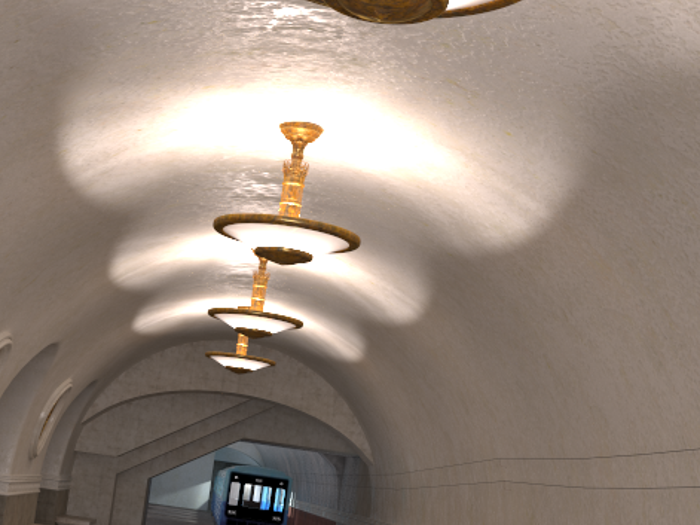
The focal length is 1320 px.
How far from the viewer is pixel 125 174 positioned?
9782 millimetres

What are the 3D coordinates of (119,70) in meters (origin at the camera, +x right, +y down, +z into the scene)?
(-1.29, -1.08, 7.42)

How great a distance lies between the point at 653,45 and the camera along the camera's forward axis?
607cm

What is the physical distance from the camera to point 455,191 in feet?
31.2

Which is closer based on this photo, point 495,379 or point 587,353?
point 587,353

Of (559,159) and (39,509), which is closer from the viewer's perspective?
(559,159)

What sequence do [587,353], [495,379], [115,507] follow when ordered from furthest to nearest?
[115,507], [495,379], [587,353]

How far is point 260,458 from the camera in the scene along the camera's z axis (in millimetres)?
58959

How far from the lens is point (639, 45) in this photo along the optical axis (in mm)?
6146

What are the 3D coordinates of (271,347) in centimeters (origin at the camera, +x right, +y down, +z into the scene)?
(-138, 148, 2305)

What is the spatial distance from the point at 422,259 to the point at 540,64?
5008 millimetres

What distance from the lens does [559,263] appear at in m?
9.28

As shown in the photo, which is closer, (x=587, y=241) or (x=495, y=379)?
(x=587, y=241)

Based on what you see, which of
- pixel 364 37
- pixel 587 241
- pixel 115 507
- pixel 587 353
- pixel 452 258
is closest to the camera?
pixel 364 37

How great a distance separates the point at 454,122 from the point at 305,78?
0.95m

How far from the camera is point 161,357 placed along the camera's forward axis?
2303cm

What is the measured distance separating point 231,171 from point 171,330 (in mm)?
10467

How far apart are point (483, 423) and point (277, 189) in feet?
13.8

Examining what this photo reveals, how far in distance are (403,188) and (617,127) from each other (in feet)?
10.5

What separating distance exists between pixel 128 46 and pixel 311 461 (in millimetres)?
28923

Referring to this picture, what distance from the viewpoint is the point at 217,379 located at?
75.8 ft

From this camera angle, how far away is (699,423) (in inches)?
327

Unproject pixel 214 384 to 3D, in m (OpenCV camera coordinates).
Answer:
(-2.37, 2.14, 23.06)
